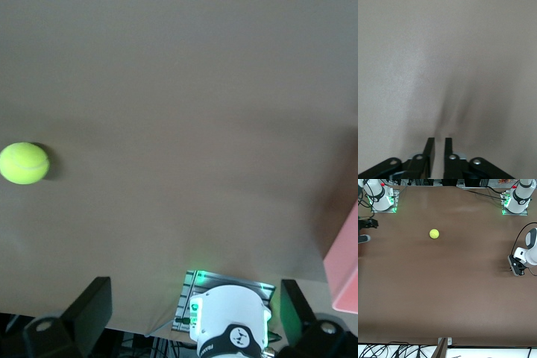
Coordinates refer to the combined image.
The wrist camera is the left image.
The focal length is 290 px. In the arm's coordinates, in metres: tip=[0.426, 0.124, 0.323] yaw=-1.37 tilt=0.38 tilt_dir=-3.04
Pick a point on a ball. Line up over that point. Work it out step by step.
Ball: at (23, 163)
Spot straight below the gripper: (215, 122)
Gap right in the image ≈ -0.289 m
Gap up in the image ≈ -0.048 m
Image right, in the arm's axes = (cos(yaw), sin(yaw)) = (cos(-1.37), sin(-1.37)) = (0.199, -0.980)
Image up, in the arm's axes = (-sin(yaw), cos(yaw)) = (0.980, 0.199)
Move = gap right * image right + gap up * image up = -0.289 * (0.199, -0.980) + (-0.048) * (0.980, 0.199) = (-0.105, 0.274) m
Target = tip + move = (0.426, 0.124) + (-0.105, 0.274) = (0.321, 0.398) m
Length of the move = sqrt((-0.105)^2 + 0.274^2) = 0.293 m
Lined up before the move (within 0.02 m)? 0.293 >= 0.02, so no
